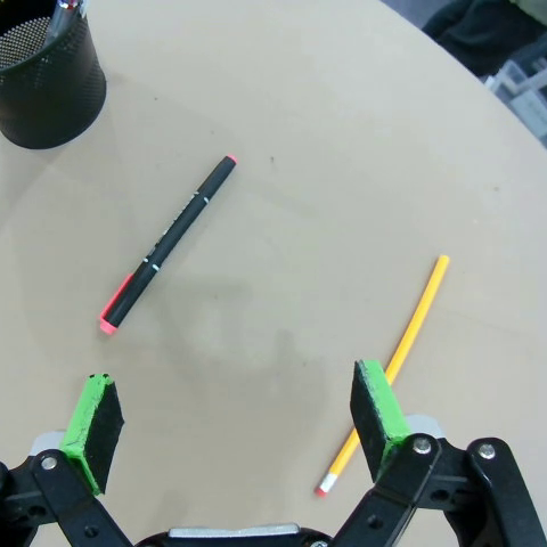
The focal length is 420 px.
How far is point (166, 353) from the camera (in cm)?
24.2
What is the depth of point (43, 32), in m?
0.212
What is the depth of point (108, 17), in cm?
25.5
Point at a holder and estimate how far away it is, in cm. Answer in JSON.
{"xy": [24, 68], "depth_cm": 15.8}
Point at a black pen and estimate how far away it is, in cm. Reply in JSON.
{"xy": [169, 242], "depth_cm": 24.1}
